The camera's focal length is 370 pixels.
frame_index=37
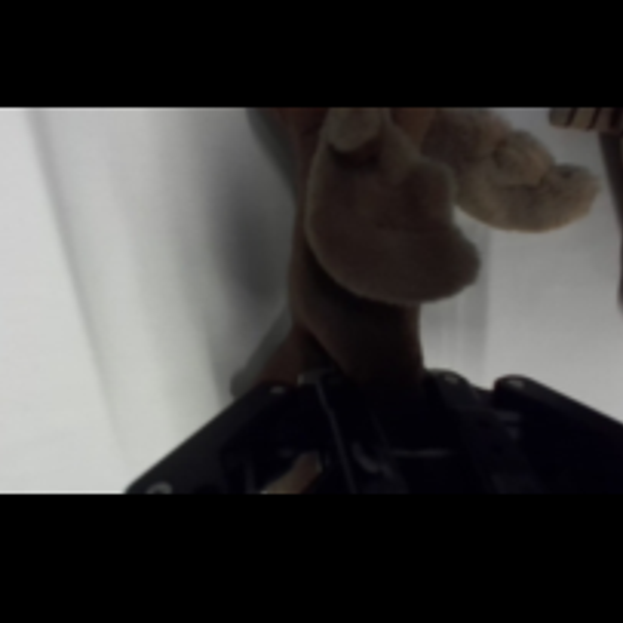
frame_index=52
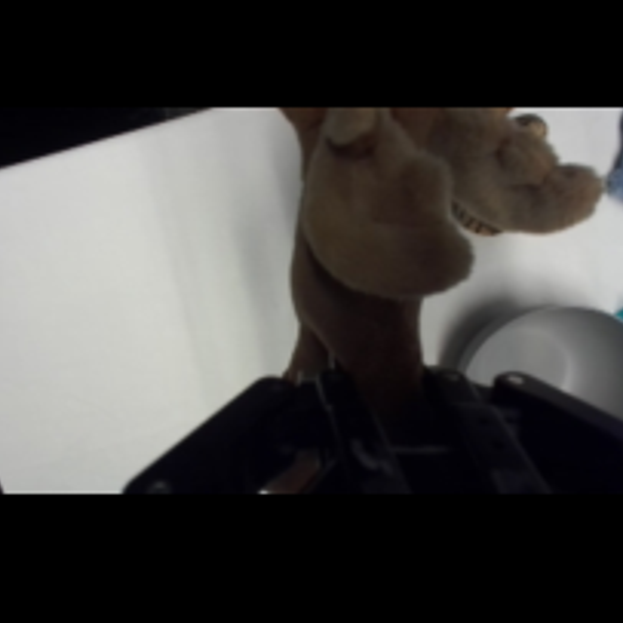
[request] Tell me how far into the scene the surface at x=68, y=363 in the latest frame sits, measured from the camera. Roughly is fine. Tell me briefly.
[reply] Roughly 17 in.
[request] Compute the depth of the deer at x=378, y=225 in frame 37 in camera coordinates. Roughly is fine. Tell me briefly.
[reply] About 4 in.
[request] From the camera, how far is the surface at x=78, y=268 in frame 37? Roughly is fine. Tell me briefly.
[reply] Depth: 7 in.
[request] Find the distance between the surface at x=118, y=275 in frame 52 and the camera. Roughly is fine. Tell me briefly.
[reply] Around 16 in.
